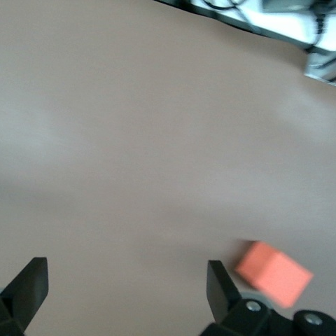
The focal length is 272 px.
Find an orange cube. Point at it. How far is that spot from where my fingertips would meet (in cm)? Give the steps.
Where the fingertips would meet: pixel (127, 273), depth ~ 16.4 cm
Orange cube: pixel (273, 274), depth ~ 38.8 cm
Ahead = object depth - fingertip depth = 38.8 - 16.4 = 22.4 cm
Right of the fingertips ~ 19.5 cm
Down from the fingertips ~ 8.6 cm
Straight-line distance = sqrt(ahead**2 + right**2 + down**2) = sqrt(22.4**2 + 19.5**2 + 8.6**2) = 30.9 cm
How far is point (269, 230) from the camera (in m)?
0.45
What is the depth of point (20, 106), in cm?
42.9
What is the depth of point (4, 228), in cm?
42.6
